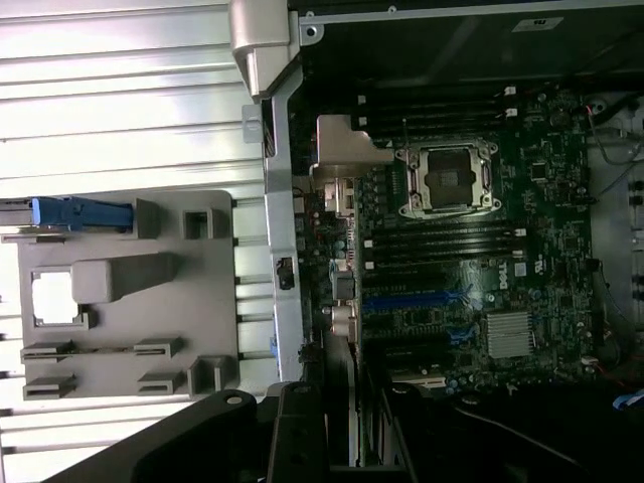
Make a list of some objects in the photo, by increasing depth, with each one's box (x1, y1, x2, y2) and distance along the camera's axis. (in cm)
blue plastic part: [32, 197, 134, 231], 27.6 cm
blue plastic part: [447, 325, 476, 345], 38.7 cm
silver heat sink: [487, 312, 532, 359], 39.0 cm
blue plastic part: [362, 291, 463, 311], 39.2 cm
white square chip: [514, 263, 527, 278], 39.5 cm
green computer motherboard: [354, 104, 602, 393], 39.6 cm

